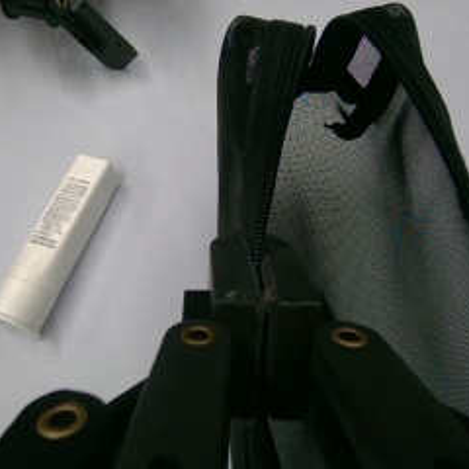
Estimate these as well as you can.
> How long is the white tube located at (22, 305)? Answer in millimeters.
around 86 millimeters
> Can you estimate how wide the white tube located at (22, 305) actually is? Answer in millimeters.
22 millimeters, roughly.
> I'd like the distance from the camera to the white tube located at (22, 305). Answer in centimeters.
Roughly 17.4 centimeters from the viewpoint.
